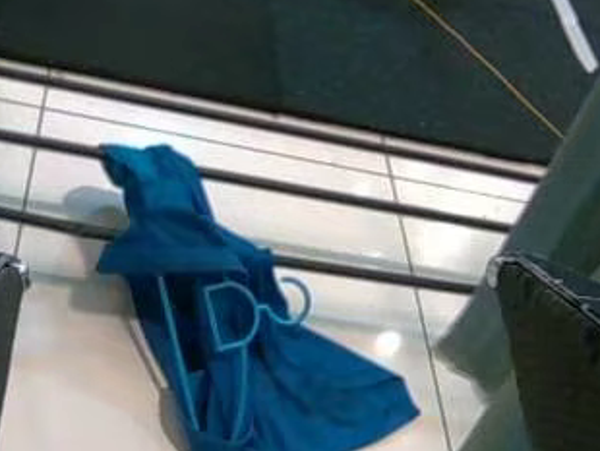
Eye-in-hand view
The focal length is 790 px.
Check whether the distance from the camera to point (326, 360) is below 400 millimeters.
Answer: no
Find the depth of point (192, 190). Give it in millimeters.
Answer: ~926 millimeters
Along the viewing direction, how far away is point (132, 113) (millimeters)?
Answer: ~1166 millimeters
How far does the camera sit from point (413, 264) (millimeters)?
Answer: ~1183 millimeters
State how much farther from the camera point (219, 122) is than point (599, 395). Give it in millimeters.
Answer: ~1131 millimeters
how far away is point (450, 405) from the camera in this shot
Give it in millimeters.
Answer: ~1064 millimeters
